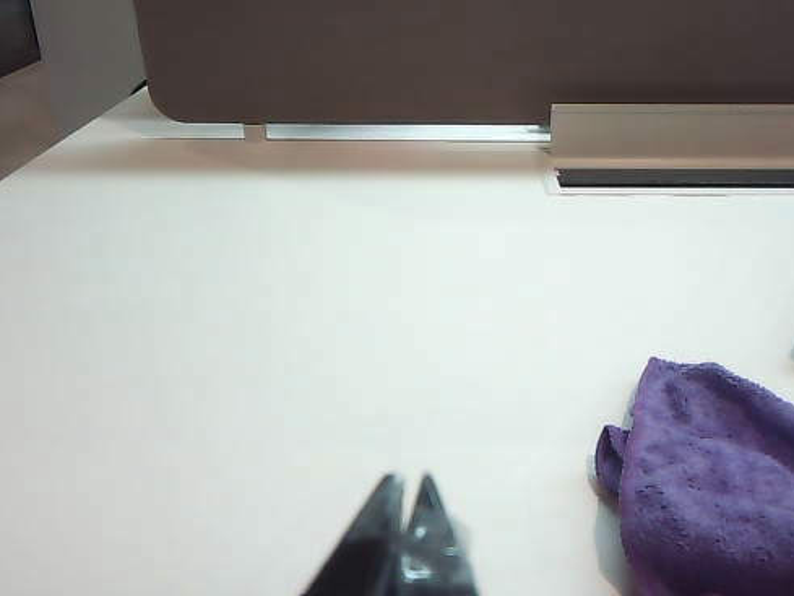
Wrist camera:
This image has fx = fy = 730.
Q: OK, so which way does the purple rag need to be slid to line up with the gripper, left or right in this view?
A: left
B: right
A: A
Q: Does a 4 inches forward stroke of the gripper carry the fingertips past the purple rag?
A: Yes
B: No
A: B
